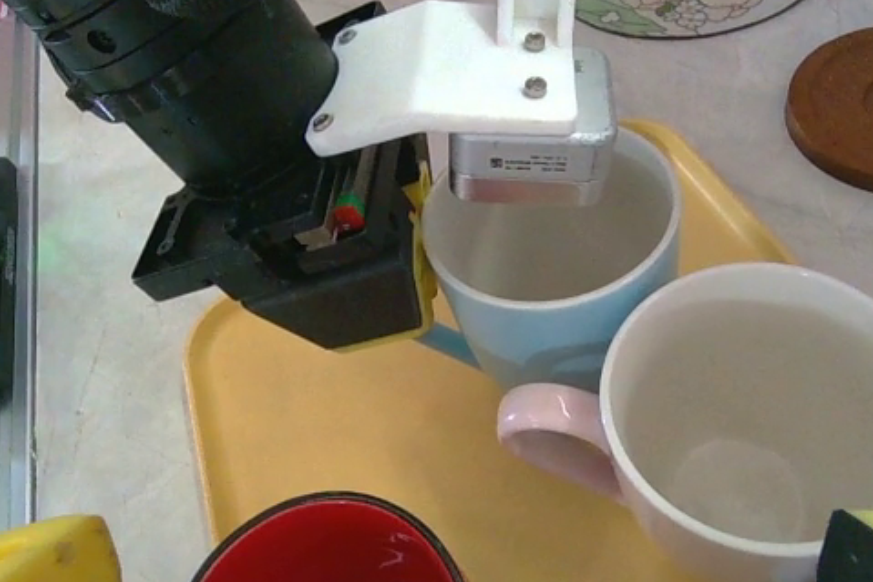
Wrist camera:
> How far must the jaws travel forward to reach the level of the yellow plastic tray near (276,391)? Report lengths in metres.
about 0.21 metres
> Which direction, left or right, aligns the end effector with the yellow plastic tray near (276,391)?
left
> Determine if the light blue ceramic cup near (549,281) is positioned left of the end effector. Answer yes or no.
no
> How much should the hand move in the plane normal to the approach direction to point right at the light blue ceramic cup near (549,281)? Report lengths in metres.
right by 0.03 metres; down by 0.04 metres
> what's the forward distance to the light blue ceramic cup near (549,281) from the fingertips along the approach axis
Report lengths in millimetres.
about 168 millimetres
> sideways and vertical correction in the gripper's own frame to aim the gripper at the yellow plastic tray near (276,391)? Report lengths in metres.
left by 0.09 metres; down by 0.12 metres
